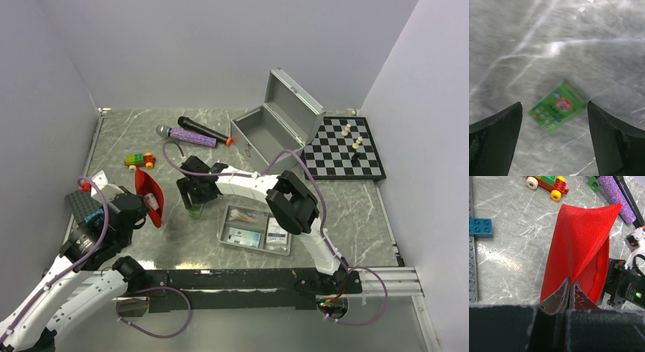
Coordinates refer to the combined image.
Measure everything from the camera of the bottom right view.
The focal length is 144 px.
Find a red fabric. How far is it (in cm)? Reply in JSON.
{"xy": [582, 238], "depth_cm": 13.2}
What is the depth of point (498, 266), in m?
0.305
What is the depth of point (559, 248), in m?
0.183
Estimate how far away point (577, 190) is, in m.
0.431
